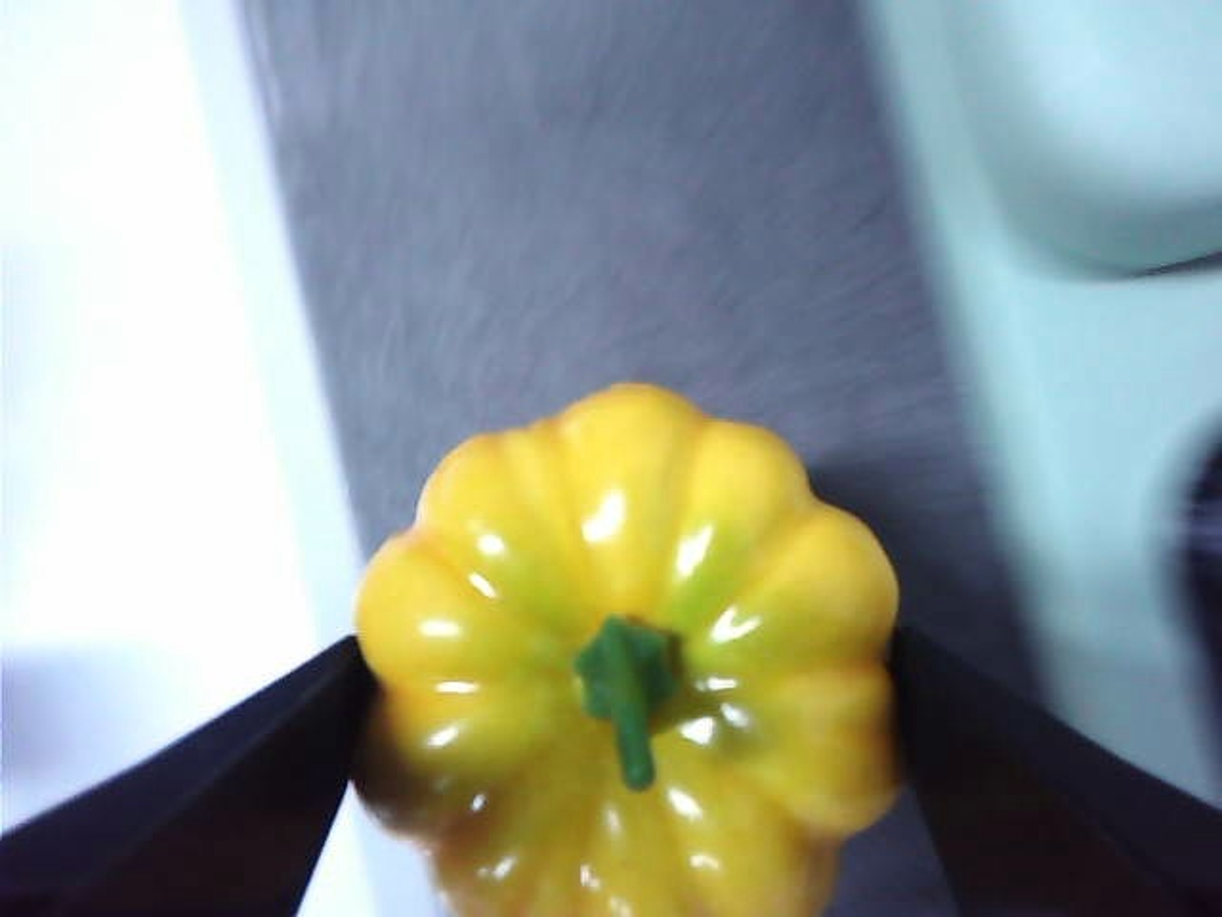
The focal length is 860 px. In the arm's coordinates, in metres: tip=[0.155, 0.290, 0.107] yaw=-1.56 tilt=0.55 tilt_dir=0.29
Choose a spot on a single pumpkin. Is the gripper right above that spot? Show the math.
Single pumpkin: at (631, 669)
Spot straight below the gripper: (633, 662)
Gap right in the picture ≈ 0.003 m
Gap up in the picture ≈ 0.001 m
Picture right, in the arm's axes = (cos(yaw), sin(yaw)) = (cos(-1.56), sin(-1.56)) = (0.011, -1.000)
Picture up, in the arm's axes = (-sin(yaw), cos(yaw)) = (1.000, 0.011)
Move = gap right × picture right + gap up × picture up = 0.003 × (0.011, -1.000) + 0.001 × (1.000, 0.011) = (0.001, -0.003) m
New position = tip + move = (0.155, 0.290) + (0.001, -0.003) = (0.156, 0.287) m
Distance to move = √(0.001² + (-0.003)²) = 0.003 m
Lined up (within 0.02 m)? 0.003 < 0.02, so yes
